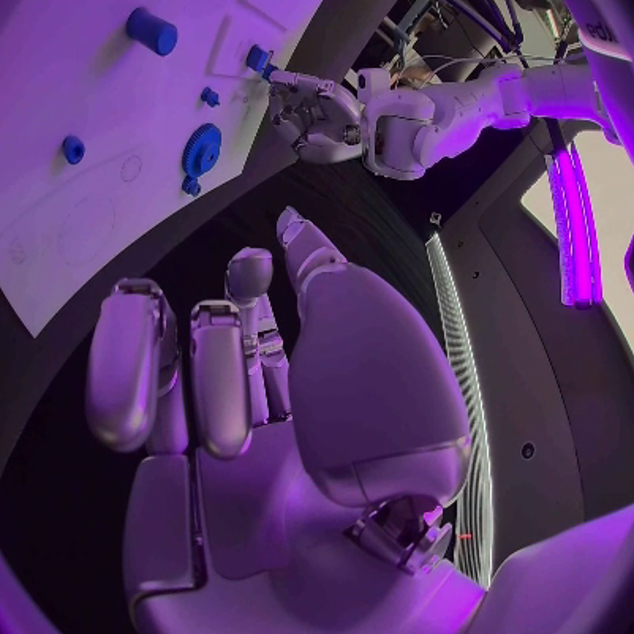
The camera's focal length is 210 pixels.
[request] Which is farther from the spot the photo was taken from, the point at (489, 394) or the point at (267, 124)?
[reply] point at (489, 394)
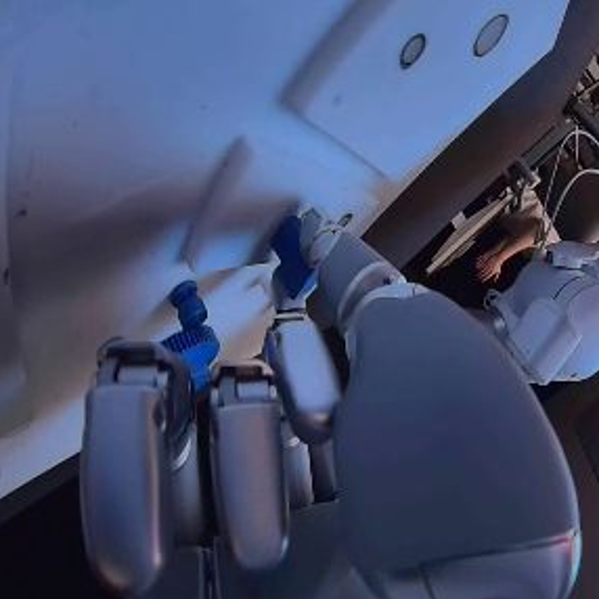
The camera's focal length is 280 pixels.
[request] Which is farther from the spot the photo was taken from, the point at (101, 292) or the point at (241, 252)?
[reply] point at (241, 252)
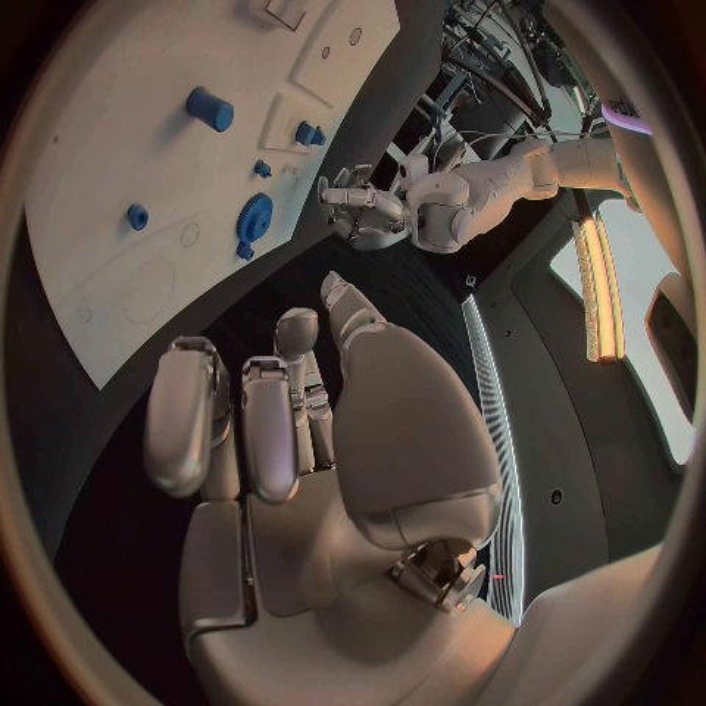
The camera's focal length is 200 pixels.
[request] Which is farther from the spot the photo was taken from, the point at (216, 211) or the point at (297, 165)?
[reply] point at (297, 165)
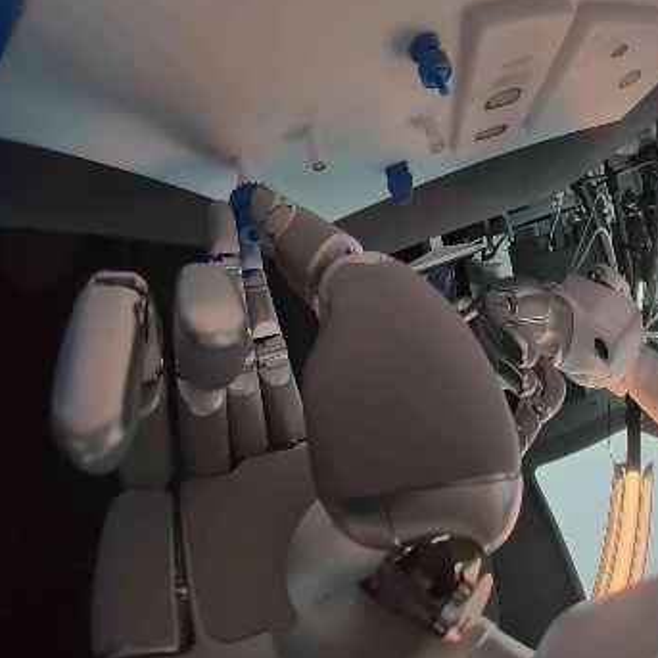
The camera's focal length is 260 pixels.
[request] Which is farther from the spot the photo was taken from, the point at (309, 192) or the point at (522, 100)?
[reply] point at (309, 192)
